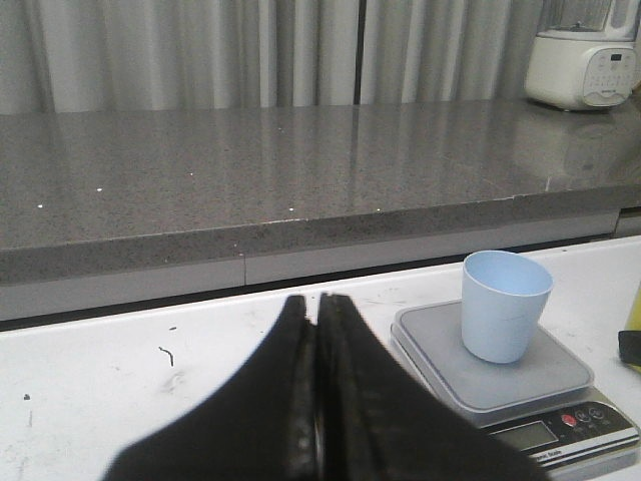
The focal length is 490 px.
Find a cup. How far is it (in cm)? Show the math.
Location: (506, 316)
Opposite edges: (504, 363), (509, 252)
Apparent size = √((509 − 504)² + (363 − 252)²) = 111 px
True size ≈ 10.2 cm
Depth = focal length × true size / apparent size = 490 × 10.2 / 111 = 45.0 cm
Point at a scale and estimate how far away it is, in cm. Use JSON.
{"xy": [520, 386], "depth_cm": 42.9}
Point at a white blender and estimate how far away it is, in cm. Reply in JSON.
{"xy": [586, 61], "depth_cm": 111.4}
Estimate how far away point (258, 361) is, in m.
0.089
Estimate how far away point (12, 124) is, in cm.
94.7
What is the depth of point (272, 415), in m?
0.068
